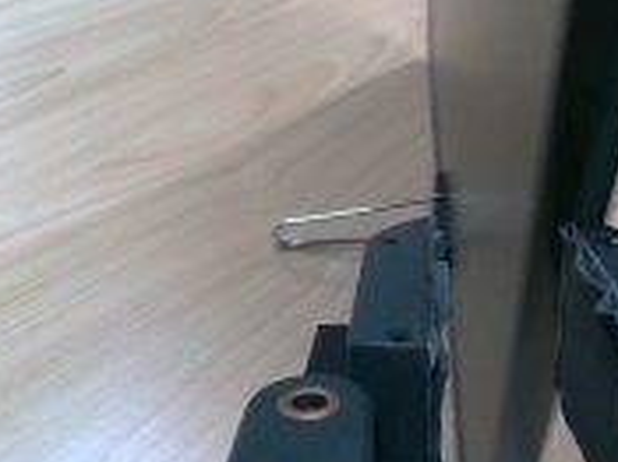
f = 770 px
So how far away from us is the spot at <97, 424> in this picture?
259 millimeters

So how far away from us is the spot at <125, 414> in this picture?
263 millimeters

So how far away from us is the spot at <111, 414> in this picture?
262 millimeters

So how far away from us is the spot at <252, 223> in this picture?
330 millimeters

